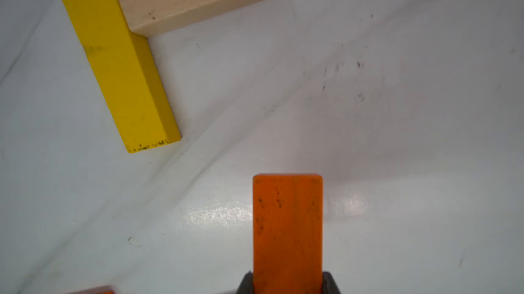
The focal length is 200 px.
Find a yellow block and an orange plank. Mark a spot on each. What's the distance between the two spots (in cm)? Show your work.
Yellow block: at (116, 49), depth ≈ 11.1 cm
Orange plank: at (287, 196), depth ≈ 8.1 cm
Difference in the image plane ≈ 11.6 cm
Depth difference = 11.1 − 8.1 = 3.0 cm
Distance = √(difference in the image plane² + depth difference²) = √(11.6² + 3.0²) = 12.0 cm
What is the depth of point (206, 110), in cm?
13.0
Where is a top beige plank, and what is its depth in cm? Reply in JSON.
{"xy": [155, 15], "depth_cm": 10.5}
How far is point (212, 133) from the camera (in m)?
0.134
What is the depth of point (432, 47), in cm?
11.3
